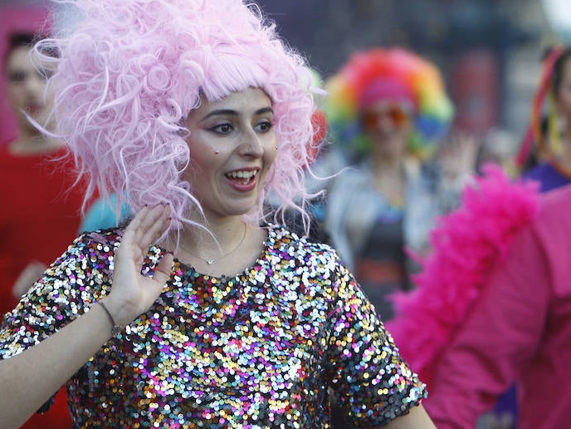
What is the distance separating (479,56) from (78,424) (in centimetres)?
4616

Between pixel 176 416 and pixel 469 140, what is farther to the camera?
pixel 469 140

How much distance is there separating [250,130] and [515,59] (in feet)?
143

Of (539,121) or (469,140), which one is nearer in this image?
(539,121)

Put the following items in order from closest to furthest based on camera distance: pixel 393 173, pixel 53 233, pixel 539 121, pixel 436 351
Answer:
1. pixel 436 351
2. pixel 53 233
3. pixel 539 121
4. pixel 393 173

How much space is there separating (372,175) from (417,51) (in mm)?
49825

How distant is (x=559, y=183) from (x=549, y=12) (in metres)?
9.41

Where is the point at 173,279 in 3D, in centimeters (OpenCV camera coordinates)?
(-24, 14, 465)

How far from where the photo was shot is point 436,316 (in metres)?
6.71

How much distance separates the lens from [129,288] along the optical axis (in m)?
4.31

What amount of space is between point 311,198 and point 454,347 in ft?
4.11

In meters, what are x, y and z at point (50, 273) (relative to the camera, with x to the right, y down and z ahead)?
(-0.48, 0.12, 4.51)

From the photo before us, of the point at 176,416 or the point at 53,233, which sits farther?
the point at 53,233

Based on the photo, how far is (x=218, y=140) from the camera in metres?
4.73

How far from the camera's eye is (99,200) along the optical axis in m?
6.31

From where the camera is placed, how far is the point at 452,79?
55096 millimetres

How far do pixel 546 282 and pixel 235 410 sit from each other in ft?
6.97

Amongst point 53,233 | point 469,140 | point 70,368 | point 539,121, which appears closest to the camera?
point 70,368

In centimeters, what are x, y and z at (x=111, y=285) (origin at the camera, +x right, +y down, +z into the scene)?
(-35, 14, 447)

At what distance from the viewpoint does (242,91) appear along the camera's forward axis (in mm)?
4736

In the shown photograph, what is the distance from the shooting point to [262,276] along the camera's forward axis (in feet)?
15.7

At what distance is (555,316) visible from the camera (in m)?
6.38

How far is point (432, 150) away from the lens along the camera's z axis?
48.0 ft
